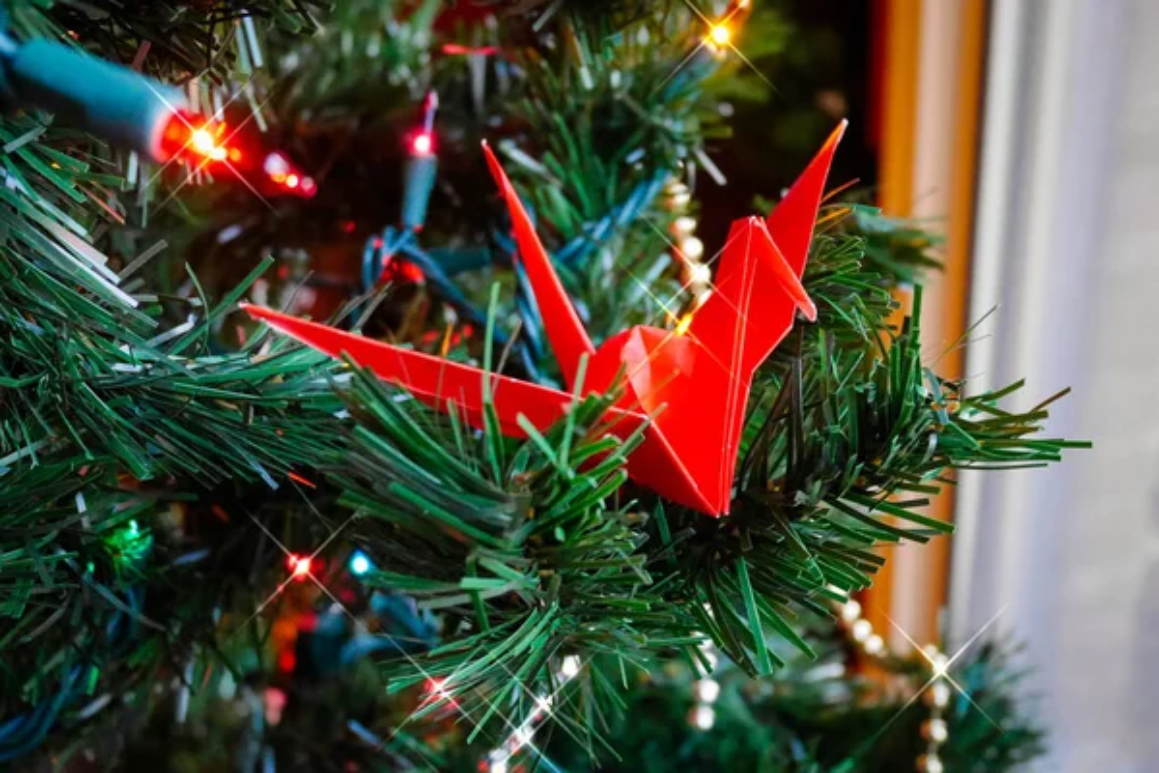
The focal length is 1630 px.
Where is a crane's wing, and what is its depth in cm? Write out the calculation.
Pixel: (443, 377)
Edge pixels: (246, 308), (624, 435)
Apparent span = sqrt((624 - 246)^2 + (435 - 308)^2) = 399 px
Physical span ≈ 8.6 cm
Depth = focal length * physical span / apparent span = 1630 * 8.6 / 399 = 35.1 cm
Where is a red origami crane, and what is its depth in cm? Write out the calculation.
Pixel: (646, 360)
Edge pixels: (252, 314), (814, 314)
Apparent span = 814 - 252 = 562 px
Physical span ≈ 12.6 cm
Depth = focal length * physical span / apparent span = 1630 * 12.6 / 562 = 36.5 cm
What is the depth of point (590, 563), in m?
0.349
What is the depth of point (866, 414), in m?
0.376
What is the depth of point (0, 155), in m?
0.371
